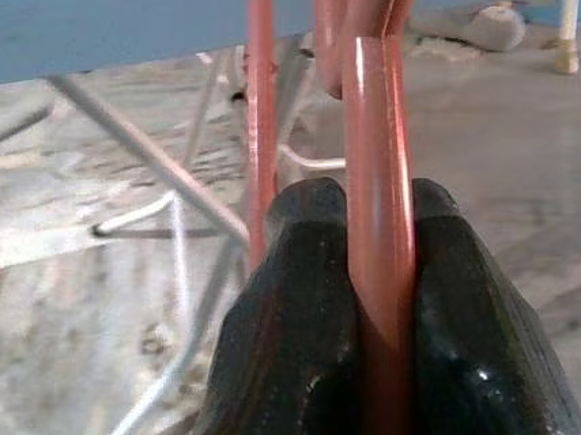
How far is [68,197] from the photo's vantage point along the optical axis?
128.7 centimetres

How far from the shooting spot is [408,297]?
0.064 metres

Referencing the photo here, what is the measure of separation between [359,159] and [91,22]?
0.204 metres

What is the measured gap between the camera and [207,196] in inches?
23.58

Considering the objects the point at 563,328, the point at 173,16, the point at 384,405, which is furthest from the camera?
the point at 563,328

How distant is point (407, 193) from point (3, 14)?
8.57 inches

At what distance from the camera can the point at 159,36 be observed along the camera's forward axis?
24.3 cm

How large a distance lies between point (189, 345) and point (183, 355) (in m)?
0.022

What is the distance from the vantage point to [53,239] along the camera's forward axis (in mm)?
1194

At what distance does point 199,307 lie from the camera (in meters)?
0.755

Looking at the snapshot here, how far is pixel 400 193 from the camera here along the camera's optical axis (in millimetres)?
65

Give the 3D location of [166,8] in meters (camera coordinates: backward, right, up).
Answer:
(-0.234, -0.052, 0.088)

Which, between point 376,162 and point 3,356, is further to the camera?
point 3,356

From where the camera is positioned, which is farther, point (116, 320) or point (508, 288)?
point (116, 320)

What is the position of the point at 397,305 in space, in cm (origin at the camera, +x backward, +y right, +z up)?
(-6.3, 1.2, -1.0)

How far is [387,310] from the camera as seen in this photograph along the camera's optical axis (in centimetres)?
6.3

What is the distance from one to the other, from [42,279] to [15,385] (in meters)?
0.221

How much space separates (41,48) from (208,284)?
0.514 m

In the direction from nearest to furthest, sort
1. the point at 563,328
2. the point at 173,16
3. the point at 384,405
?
1. the point at 384,405
2. the point at 173,16
3. the point at 563,328

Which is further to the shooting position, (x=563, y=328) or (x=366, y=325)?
(x=563, y=328)

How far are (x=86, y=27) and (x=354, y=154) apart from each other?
20.4cm

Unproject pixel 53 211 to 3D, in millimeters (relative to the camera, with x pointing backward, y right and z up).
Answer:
(-1258, -515, 15)

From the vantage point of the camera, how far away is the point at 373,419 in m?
0.062
